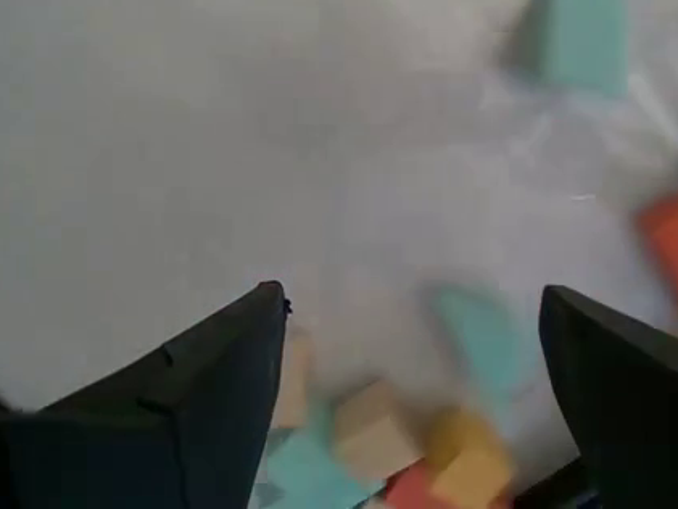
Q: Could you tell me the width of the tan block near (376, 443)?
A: Around 3.7cm.
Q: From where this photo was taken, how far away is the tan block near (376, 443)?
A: Around 24.5cm.
